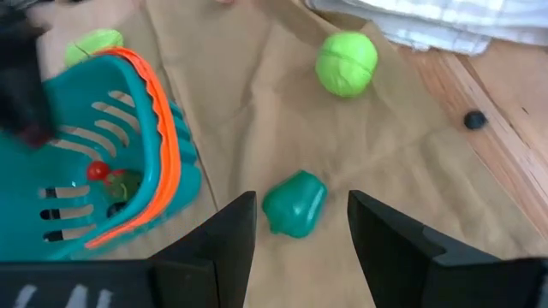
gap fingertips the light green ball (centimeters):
15.2
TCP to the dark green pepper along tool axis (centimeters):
9.2
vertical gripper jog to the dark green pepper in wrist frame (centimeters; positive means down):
5.7
